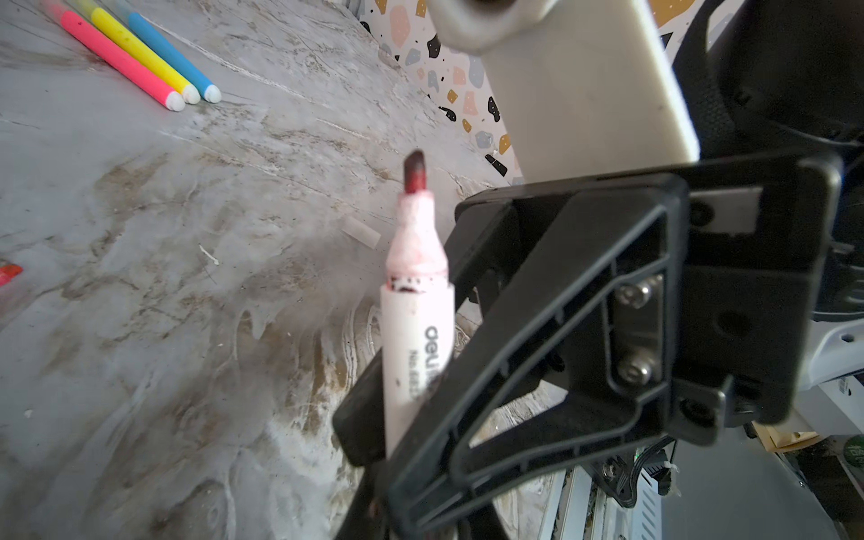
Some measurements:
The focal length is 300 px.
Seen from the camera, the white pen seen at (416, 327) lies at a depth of 6.0 centimetres.
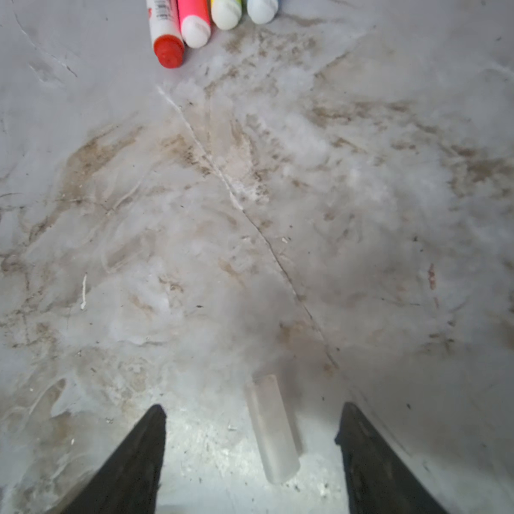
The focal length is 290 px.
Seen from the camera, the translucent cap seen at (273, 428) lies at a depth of 12.9 centimetres.
